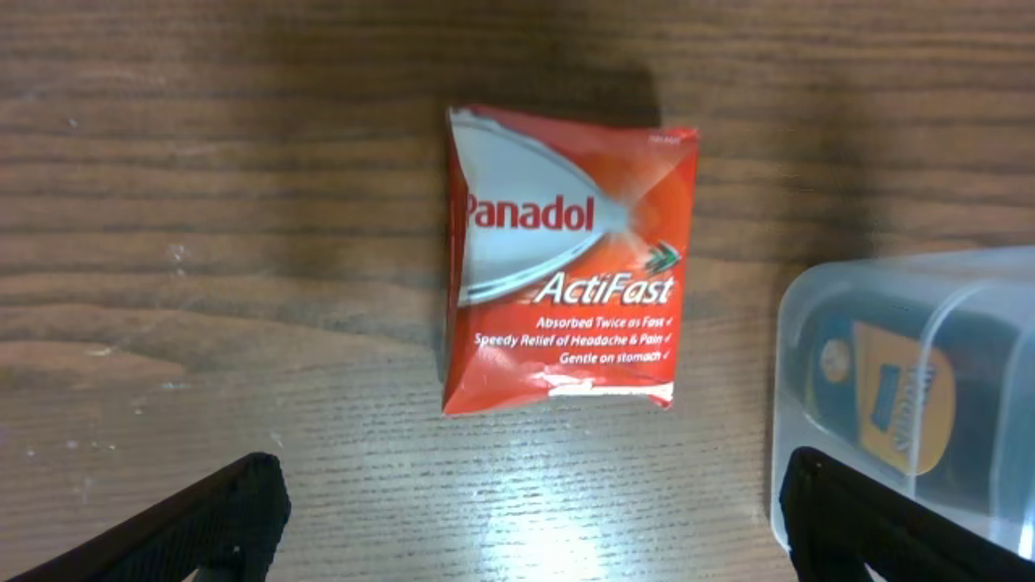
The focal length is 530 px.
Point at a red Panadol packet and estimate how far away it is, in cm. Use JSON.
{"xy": [570, 191], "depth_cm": 13.8}
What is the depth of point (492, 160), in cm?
13.5
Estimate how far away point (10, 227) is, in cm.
15.6
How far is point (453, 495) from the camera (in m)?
0.187
